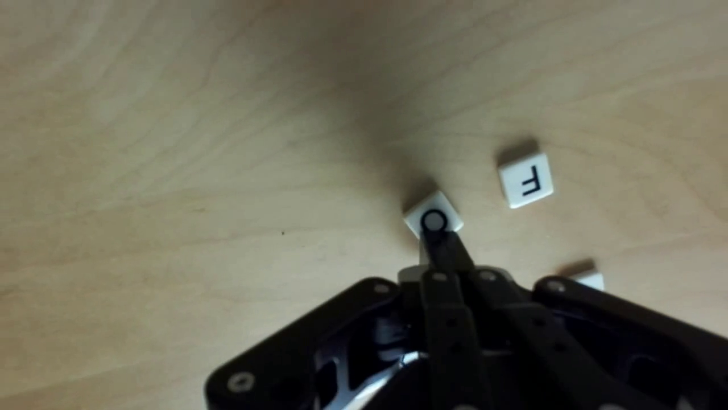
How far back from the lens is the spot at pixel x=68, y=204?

About 15.3 cm.

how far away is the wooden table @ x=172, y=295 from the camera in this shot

About 17.1 cm.

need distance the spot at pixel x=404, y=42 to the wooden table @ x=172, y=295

About 13.4 cm.

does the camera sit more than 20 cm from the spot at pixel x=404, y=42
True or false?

False.

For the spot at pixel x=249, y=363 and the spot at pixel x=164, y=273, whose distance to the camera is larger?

The spot at pixel x=164, y=273.

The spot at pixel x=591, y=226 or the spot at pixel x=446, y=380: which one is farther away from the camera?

The spot at pixel x=591, y=226.

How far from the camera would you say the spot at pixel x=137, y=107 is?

About 14.3 cm.

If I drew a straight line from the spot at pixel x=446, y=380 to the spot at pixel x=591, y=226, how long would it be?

About 13.6 cm.

